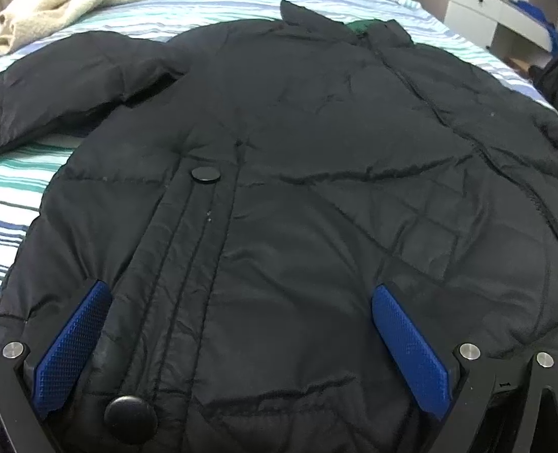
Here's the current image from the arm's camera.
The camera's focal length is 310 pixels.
From the round button near 124,413, how far is the white nightstand near 470,7?
Answer:
198.5 cm
Less than 20 cm between the lens and the cream blanket near 70,1? True or false?
Answer:
false
Work out how far the large black padded jacket near 293,174 is from the camera's viewpoint.
Answer:
15.7 cm
